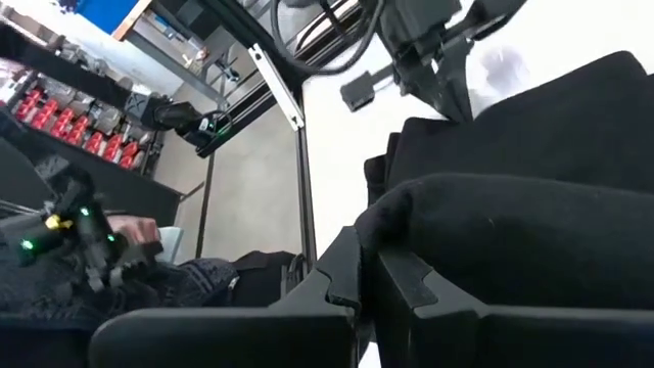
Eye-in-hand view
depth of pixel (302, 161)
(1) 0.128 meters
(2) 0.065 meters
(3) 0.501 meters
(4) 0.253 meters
(3)
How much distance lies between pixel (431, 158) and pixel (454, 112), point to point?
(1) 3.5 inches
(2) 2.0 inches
(2)
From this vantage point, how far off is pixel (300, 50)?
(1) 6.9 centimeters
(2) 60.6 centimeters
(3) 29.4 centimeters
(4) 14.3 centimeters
(2)
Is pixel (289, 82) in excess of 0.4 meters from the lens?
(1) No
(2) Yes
(2)
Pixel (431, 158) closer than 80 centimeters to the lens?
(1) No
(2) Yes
(2)
